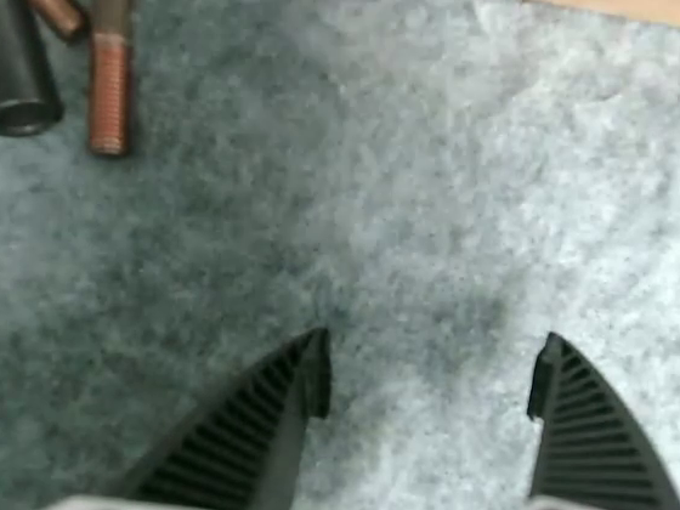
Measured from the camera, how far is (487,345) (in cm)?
12.8

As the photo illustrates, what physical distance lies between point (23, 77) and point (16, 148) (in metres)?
0.019

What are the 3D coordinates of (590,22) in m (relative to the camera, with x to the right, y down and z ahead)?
(0.065, -0.060, 0.137)

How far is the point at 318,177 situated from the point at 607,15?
86 millimetres

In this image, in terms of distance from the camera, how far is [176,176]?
13.8 cm

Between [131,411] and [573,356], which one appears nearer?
[573,356]

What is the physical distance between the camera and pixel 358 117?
13.7 centimetres

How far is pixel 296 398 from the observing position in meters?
0.105

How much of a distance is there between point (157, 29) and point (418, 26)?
0.067 meters

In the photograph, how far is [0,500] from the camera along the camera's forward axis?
131 millimetres

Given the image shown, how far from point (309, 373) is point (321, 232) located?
0.038 meters

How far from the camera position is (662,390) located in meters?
0.124

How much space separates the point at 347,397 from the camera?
0.128 meters

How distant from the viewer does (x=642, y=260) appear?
128mm

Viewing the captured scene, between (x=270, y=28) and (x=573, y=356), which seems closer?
(x=573, y=356)

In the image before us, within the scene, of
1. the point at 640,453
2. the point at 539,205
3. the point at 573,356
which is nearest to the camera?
the point at 640,453

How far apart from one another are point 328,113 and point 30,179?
0.075m

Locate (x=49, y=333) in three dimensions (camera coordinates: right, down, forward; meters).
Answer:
(-0.069, 0.019, 0.135)

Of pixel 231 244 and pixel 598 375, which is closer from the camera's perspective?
pixel 598 375

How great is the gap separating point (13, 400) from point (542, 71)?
0.151 m

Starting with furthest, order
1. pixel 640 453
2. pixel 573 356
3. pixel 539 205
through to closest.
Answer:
pixel 539 205 → pixel 573 356 → pixel 640 453

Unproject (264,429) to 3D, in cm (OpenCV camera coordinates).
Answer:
(-1.3, 3.0, 9.7)

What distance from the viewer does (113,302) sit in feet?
0.442
